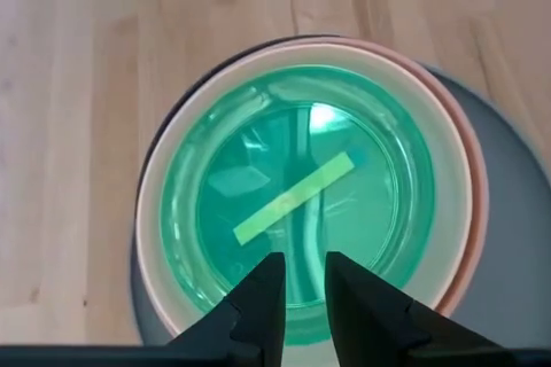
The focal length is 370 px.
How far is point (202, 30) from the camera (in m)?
0.312
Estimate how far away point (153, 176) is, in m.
0.233
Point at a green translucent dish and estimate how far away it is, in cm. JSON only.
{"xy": [243, 172], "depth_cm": 22.7}
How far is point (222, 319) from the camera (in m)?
0.066
